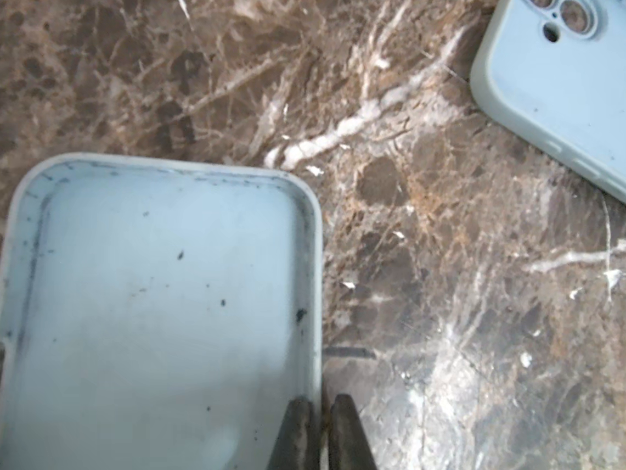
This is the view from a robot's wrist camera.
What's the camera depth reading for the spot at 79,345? I'd say 9.5 centimetres.
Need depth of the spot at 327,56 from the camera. Its depth is about 11.7 centimetres.
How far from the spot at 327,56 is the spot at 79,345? Roughly 10.4 centimetres in a straight line.
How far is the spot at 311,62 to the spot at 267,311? I'd say 7.3 centimetres.
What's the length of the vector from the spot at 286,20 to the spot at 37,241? Estimated: 9.2 centimetres.
